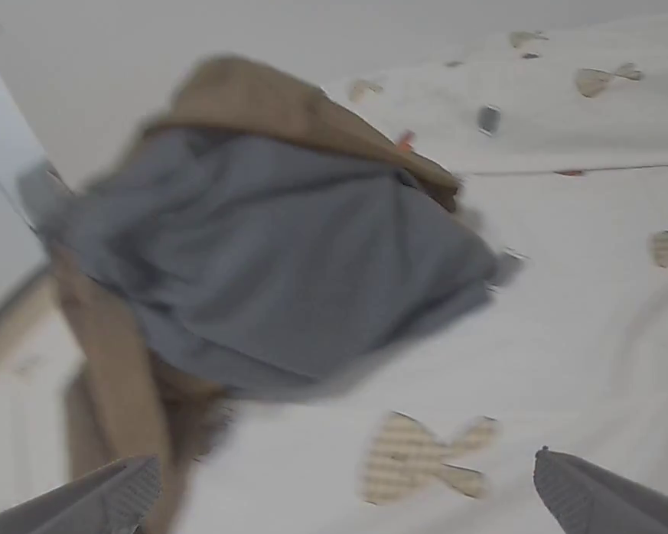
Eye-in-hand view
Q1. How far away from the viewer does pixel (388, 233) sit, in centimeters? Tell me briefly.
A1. Pixel (388, 233) appears at a camera distance of 27.6 cm.

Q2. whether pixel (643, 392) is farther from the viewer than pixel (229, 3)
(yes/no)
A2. No

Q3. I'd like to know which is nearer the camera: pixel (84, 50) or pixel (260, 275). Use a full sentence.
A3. Of pixel (84, 50) and pixel (260, 275), the shallower in depth is pixel (260, 275).

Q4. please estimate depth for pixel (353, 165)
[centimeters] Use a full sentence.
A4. From the look of it, pixel (353, 165) is 28.2 cm from the camera.

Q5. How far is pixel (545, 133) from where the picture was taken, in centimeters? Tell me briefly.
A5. Pixel (545, 133) is at a depth of 43.2 cm.

